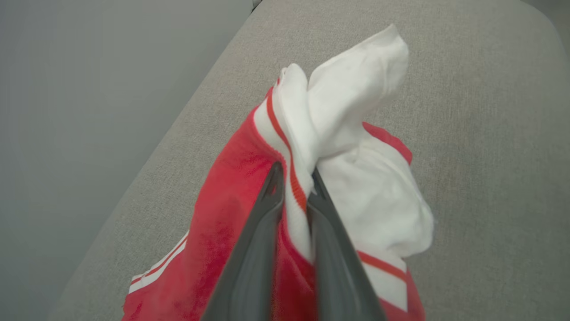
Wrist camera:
the surface at (x=448, y=310) depth value (centimeters):
17
camera-to-surface at (x=98, y=125) distance (centimeters):
39
range delta the surface at (x=95, y=109) minus the surface at (x=499, y=231) (centimeters):
19
viewer distance to the surface at (x=101, y=237) (centimeters):
23
